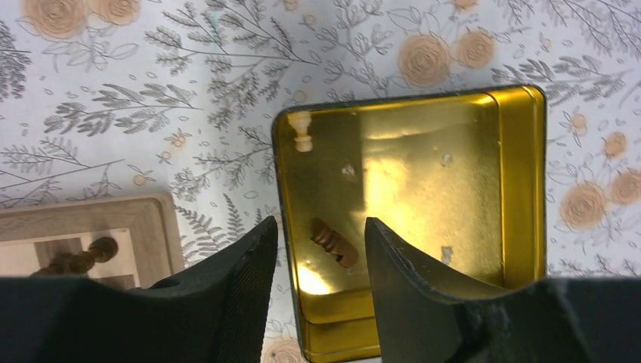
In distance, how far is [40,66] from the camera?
0.226 meters

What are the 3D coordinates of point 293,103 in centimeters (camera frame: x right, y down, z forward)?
(-2.2, -6.0, 24.2)

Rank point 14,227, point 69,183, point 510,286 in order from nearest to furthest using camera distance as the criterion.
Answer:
1. point 14,227
2. point 69,183
3. point 510,286

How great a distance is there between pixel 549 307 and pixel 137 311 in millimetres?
49

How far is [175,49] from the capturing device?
0.230 m

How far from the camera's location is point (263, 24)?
23.2cm

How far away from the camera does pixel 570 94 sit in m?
0.255

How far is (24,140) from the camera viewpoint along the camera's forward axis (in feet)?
0.762

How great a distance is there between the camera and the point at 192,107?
23.7 centimetres

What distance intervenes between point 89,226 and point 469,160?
27.9cm

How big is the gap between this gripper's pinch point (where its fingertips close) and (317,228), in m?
0.106

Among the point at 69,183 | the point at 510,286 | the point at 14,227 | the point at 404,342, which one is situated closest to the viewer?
the point at 404,342

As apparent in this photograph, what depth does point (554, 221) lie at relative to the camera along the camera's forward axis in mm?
271

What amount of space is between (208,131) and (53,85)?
0.364ft

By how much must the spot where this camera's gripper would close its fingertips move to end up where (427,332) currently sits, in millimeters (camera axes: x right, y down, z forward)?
(20, 9, -89)

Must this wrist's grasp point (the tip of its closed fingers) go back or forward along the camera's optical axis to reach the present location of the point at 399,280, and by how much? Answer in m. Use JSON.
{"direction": "back", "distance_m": 0.068}

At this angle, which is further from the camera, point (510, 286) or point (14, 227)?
point (510, 286)

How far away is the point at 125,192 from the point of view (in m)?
0.243

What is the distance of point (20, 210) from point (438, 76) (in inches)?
12.18

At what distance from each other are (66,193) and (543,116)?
34.0cm

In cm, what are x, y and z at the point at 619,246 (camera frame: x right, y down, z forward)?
(25.5, 5.3, 27.9)

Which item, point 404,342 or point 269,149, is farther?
point 269,149

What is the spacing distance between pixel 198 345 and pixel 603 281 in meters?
0.060

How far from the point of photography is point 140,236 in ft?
0.734

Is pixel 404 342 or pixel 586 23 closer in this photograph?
pixel 404 342

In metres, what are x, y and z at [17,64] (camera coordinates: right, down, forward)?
(-0.212, -0.084, 0.225)

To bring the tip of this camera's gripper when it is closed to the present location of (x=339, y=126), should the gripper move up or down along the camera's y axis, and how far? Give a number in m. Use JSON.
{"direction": "up", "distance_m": 0.062}
